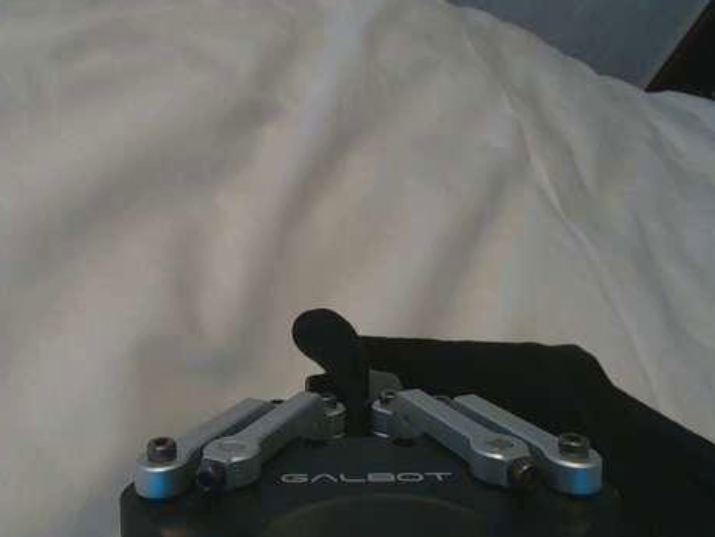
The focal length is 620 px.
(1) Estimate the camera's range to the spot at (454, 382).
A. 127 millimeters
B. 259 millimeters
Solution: B.
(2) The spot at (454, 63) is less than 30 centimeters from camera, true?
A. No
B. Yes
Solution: A.
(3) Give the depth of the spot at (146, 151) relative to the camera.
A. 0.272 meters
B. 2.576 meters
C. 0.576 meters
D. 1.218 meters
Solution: A.
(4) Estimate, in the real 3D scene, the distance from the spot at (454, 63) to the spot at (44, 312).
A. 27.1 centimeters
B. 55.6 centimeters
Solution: B.
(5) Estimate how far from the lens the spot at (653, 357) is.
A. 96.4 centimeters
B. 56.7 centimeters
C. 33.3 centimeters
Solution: C.
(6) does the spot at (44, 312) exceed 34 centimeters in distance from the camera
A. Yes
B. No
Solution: B.
